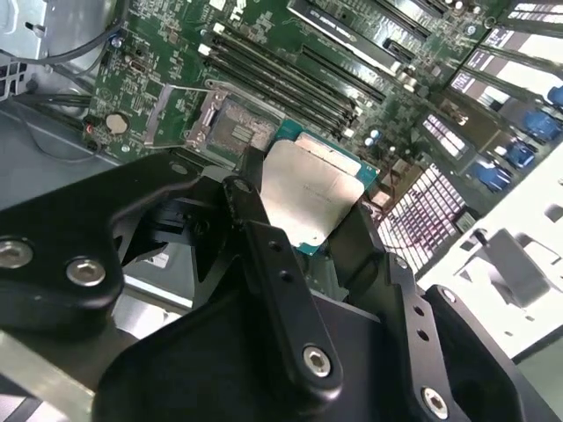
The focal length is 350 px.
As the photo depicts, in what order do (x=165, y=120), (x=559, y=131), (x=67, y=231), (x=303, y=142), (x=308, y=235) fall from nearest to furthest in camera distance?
(x=67, y=231) → (x=303, y=142) → (x=308, y=235) → (x=559, y=131) → (x=165, y=120)

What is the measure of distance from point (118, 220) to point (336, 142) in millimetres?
296

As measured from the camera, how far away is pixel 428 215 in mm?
290

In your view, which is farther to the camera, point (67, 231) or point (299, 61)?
point (299, 61)

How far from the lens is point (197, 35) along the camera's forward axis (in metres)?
0.304

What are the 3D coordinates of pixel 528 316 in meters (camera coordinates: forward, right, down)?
(0.506, 0.365, 0.158)

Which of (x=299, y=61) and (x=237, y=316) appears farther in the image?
(x=299, y=61)

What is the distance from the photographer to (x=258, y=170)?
5.27 inches

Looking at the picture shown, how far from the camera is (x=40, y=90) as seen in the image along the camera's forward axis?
34.7 centimetres

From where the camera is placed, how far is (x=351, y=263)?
0.456ft

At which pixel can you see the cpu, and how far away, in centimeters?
(308, 194), 14.9 centimeters

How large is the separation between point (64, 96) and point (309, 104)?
24.2 cm

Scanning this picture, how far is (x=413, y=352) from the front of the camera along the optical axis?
79mm

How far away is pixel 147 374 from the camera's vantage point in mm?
56

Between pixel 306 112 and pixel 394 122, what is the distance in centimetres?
8.7

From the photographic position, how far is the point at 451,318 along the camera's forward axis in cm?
10.6

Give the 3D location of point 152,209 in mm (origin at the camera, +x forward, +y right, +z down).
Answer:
(101, -37, 0)

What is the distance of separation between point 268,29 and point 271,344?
0.296 m
